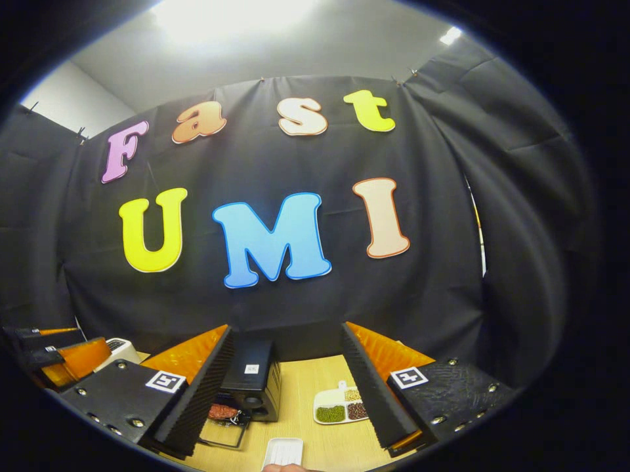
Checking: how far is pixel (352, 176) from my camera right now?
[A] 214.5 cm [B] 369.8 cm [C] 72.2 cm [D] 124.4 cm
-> [C] 72.2 cm
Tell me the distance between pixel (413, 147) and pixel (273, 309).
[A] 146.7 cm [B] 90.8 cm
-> [B] 90.8 cm
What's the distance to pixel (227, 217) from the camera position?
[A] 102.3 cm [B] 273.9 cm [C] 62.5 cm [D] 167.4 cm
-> [C] 62.5 cm
